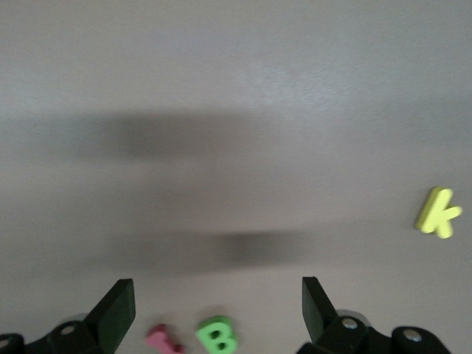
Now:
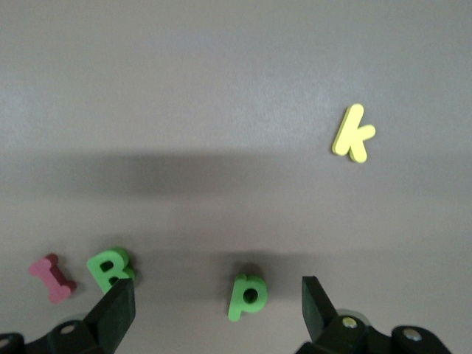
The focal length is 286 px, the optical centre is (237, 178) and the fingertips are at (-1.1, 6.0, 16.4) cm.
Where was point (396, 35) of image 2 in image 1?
out of view
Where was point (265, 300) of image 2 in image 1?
out of view
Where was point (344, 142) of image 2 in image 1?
[431, 223]
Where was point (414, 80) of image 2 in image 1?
out of view
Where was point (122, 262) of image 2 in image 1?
[228, 330]
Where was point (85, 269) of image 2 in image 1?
[193, 335]
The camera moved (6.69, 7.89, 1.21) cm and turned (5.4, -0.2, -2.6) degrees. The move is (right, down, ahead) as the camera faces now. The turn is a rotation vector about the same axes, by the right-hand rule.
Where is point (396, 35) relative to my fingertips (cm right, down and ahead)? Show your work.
Same point in image 1: out of view, so can't triangulate
Depth by eye ≈ 18.1 cm
Right of the camera ≈ 10.2 cm
Down from the camera ≈ -9.2 cm
Offset = (right, down, depth) - fingertips = (10.2, -9.2, 18.1) - (-1.1, 6.0, 16.4) = (11.3, -15.2, 1.7) cm
Between the fingers? no
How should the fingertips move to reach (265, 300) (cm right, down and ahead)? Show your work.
Same point in image 1: out of view, so can't triangulate
Depth by eye ≈ 19.5 cm
Right of the camera = (x - centre x) · depth / focal length = (265 - 237) · 19.5 / 286 = 1.9 cm
Down from the camera = (y - centre y) · depth / focal length = (300 - 178) · 19.5 / 286 = 8.3 cm
Offset = (right, down, depth) - fingertips = (1.9, 8.3, 19.5) - (-1.1, 6.0, 16.4) = (3.0, 2.3, 3.1) cm
Between the fingers? no
